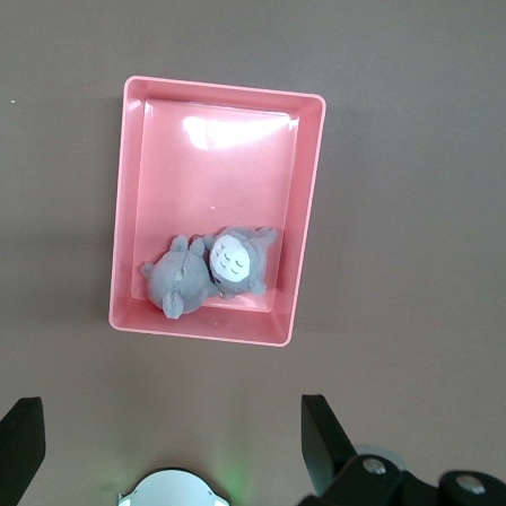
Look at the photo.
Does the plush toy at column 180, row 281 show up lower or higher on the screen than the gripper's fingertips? higher
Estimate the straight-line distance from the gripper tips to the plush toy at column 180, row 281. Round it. about 17 inches
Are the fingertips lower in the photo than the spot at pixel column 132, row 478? no
